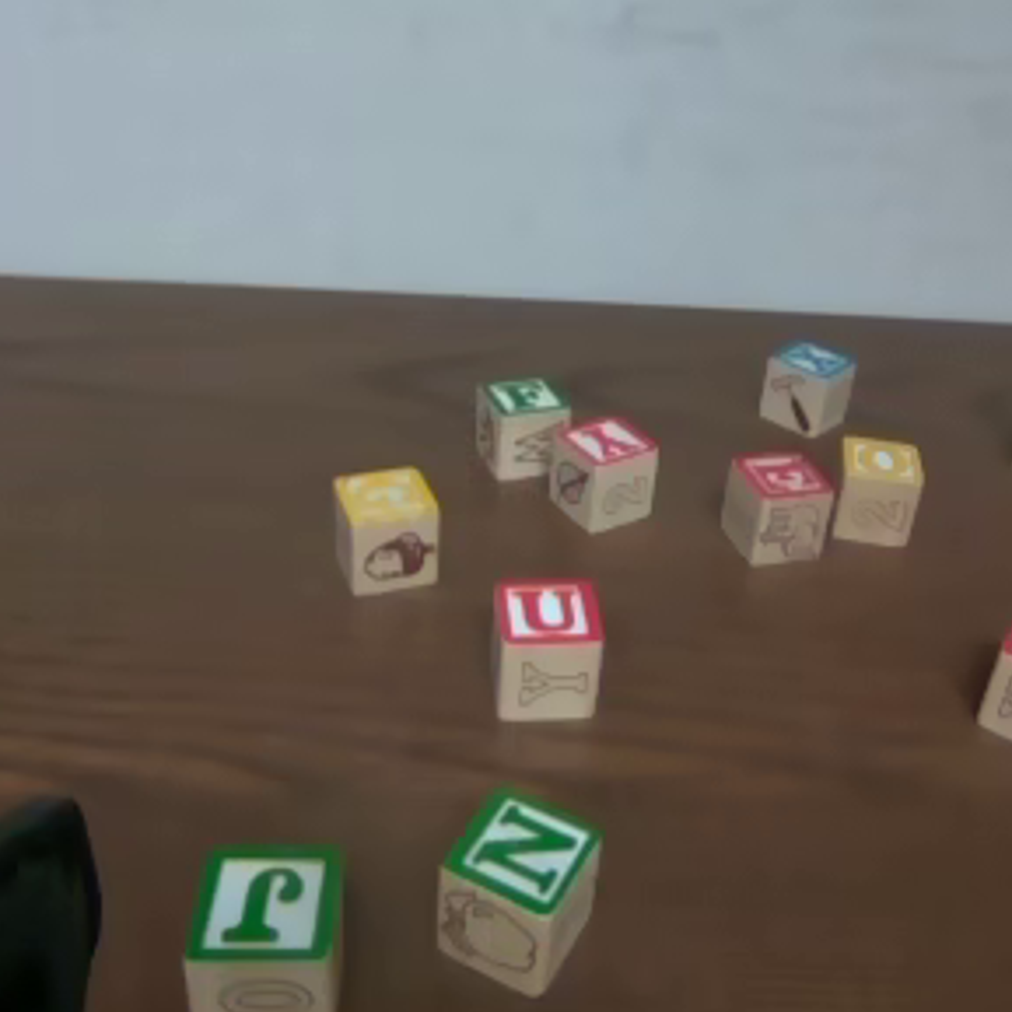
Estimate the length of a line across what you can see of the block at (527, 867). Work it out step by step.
Actual size ≈ 4.0 cm
Opposite edges: (478, 967), (556, 811)
Size in pixels = √((556 − 478)² + (967 − 811)²) = 174 px
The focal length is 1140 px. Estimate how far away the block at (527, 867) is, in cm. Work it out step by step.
Distance = focal length × actual size ÷ size in pixels = 1140 × 4.0 ÷ 174 = 26.2 cm
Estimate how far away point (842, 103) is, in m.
0.584
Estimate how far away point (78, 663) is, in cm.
35.0
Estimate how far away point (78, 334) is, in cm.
54.3
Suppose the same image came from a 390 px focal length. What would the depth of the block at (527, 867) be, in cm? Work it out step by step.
Distance = focal length × actual size ÷ size in pixels = 390 × 4.0 ÷ 174 = 9.0 cm
